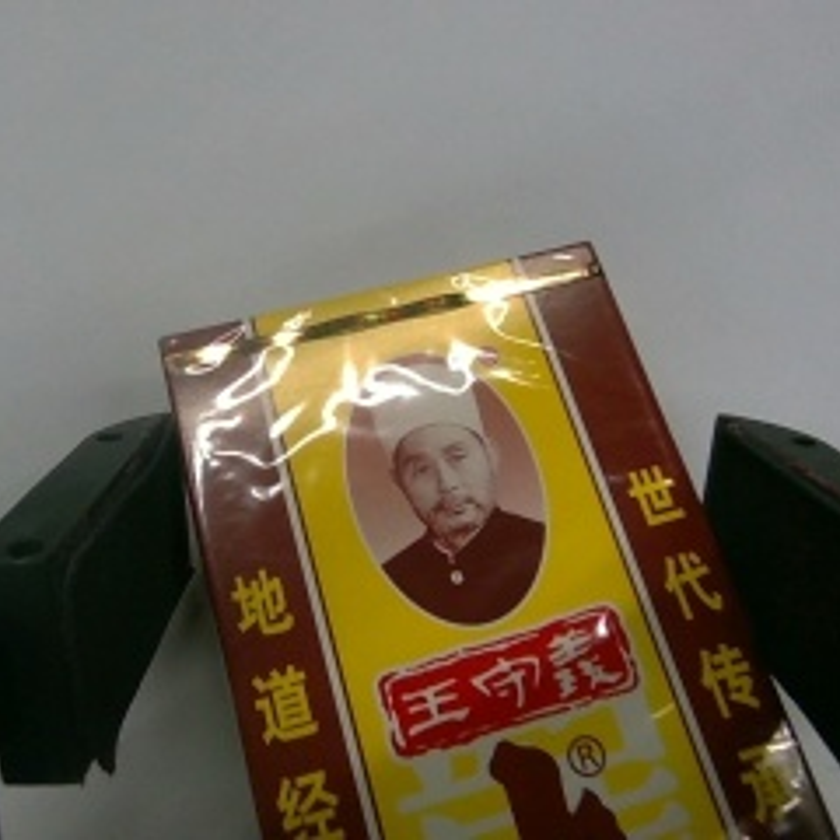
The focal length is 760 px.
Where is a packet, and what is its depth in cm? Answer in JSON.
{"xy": [502, 684], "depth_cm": 8.3}
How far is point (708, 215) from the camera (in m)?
0.13
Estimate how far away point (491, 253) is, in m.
0.13
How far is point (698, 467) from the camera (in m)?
0.12
